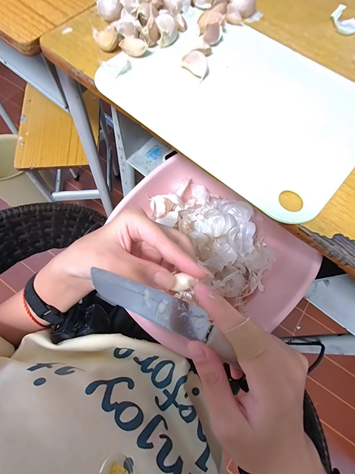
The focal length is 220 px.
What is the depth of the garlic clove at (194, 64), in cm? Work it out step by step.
Opposite edges: (182, 56), (206, 74)
True size ≈ 2.9 cm
Size in pixels = √((206 - 182)² + (74 - 56)²) = 30 px
Distance from the camera = focal length × true size / size in pixels = 220 × 2.9 / 30 = 21.3 cm
